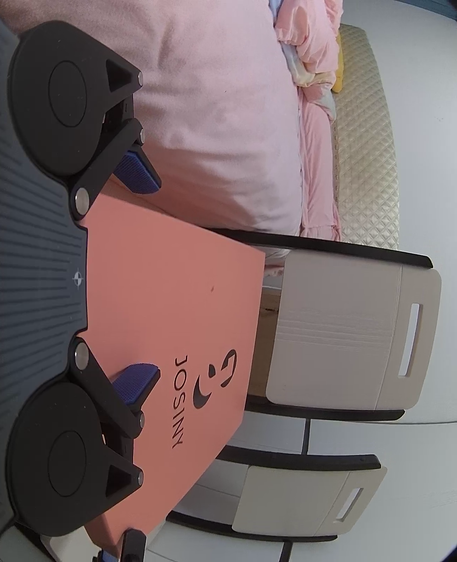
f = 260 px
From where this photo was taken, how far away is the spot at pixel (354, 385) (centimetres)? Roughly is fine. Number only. 43
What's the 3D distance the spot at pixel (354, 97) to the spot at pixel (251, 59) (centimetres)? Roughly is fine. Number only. 144
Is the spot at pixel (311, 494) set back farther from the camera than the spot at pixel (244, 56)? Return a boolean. True
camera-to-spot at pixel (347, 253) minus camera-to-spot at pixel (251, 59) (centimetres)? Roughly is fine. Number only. 28
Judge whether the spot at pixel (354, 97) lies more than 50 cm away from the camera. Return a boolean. True
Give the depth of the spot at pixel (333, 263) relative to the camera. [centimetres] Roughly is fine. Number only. 45
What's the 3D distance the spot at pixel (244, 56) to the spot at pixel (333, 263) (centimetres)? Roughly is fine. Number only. 38
